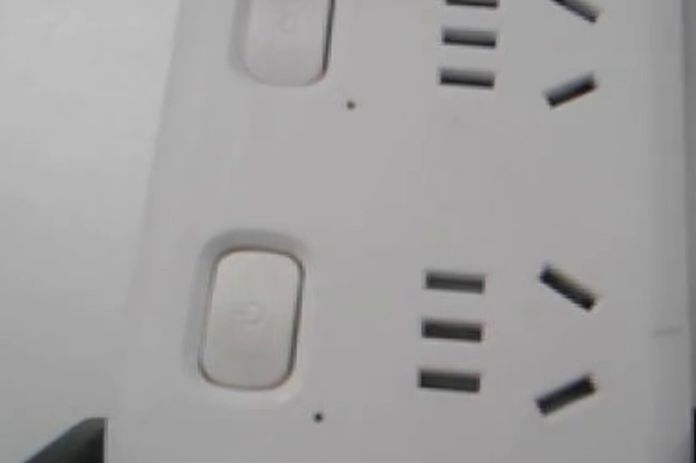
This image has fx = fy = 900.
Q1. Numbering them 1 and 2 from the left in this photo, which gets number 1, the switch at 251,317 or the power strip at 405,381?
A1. the switch

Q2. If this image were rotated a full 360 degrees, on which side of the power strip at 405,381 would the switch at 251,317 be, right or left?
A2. left

